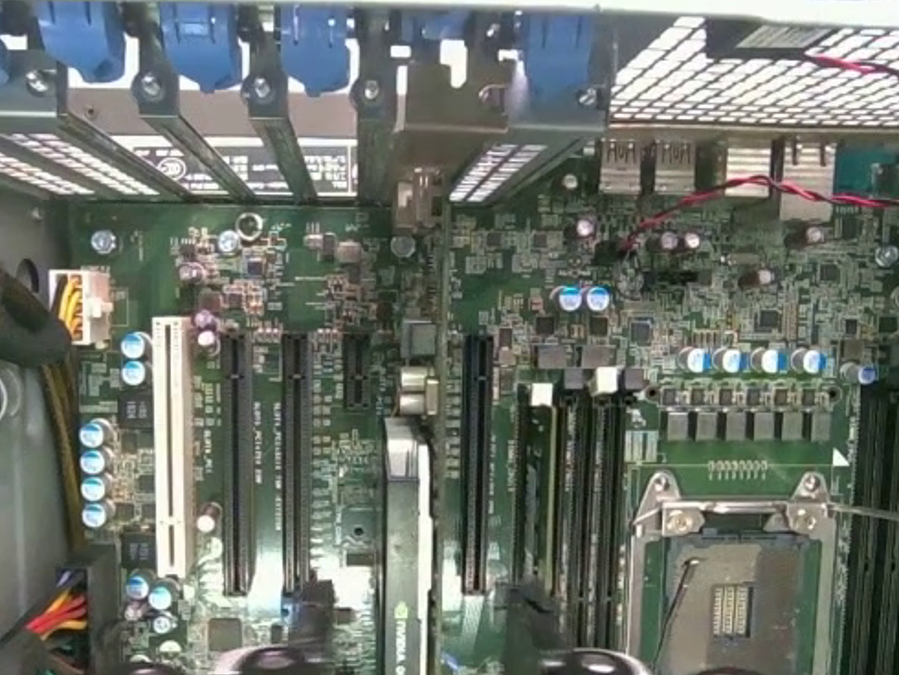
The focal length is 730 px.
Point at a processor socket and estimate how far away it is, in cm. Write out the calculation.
Pixel: (738, 600)
Edges: (627, 575), (831, 585)
Apparent span = √((831 - 627)² + (585 - 575)²) = 204 px
Real span ≈ 7.7 cm
Distance from the camera = focal length × real span / apparent span = 730 × 7.7 / 204 = 27.6 cm
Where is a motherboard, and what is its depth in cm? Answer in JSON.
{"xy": [720, 296], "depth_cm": 25.1}
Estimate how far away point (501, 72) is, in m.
0.133
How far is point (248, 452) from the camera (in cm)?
24.7
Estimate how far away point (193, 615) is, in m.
0.252
